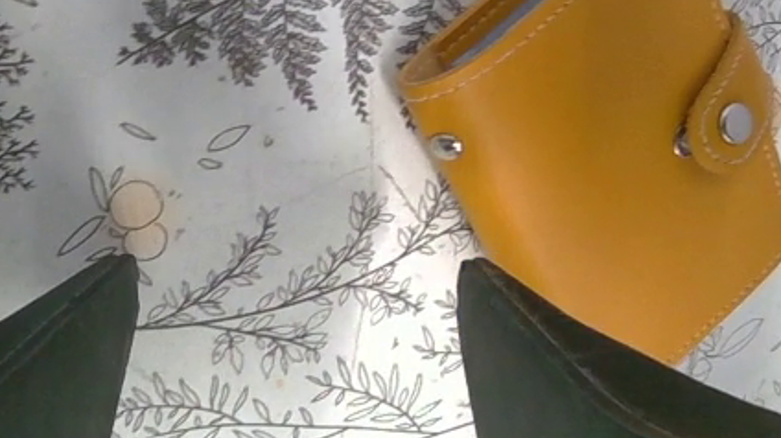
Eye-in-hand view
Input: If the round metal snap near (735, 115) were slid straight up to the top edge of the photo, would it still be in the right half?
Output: yes
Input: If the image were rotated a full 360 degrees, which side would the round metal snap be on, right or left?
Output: right
